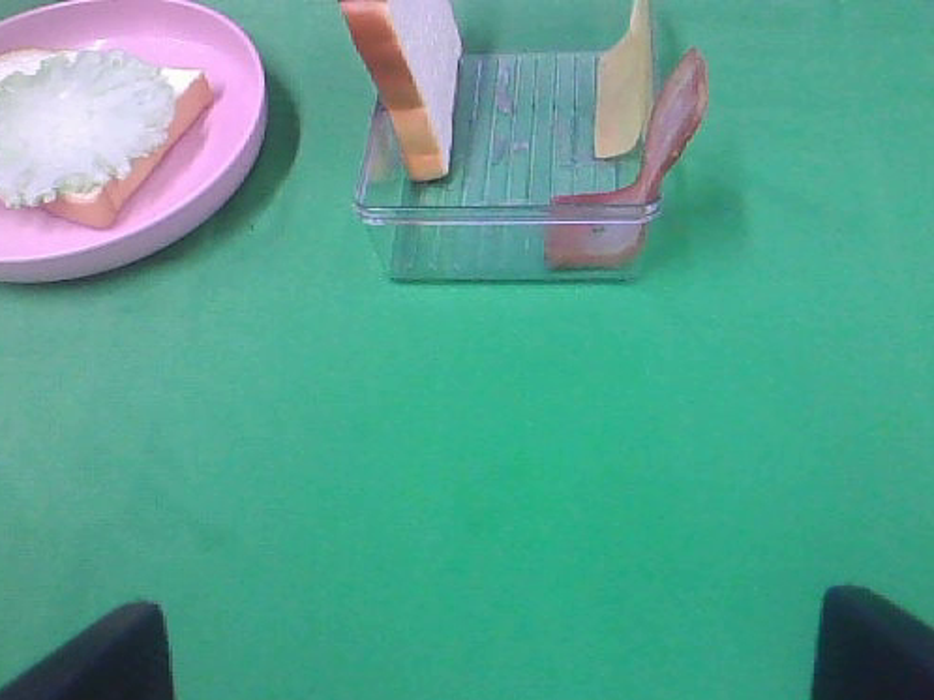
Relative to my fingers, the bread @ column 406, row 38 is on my left.
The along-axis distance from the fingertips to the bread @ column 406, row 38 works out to 14 inches.
